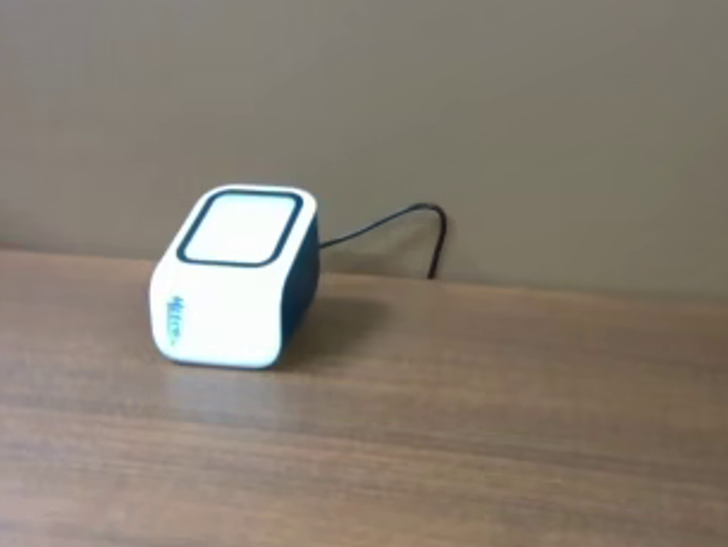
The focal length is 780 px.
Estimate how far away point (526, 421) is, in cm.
45.0
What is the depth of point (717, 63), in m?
0.534
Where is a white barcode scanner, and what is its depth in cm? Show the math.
Location: (237, 271)
Edges: (155, 270), (317, 280)
Size in the image = √((317 − 155)² + (280 − 270)²) = 162 px
True size ≈ 10.5 cm
Distance from the camera = focal length × true size ÷ size in the image = 780 × 10.5 ÷ 162 = 50.6 cm
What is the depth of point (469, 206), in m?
0.610
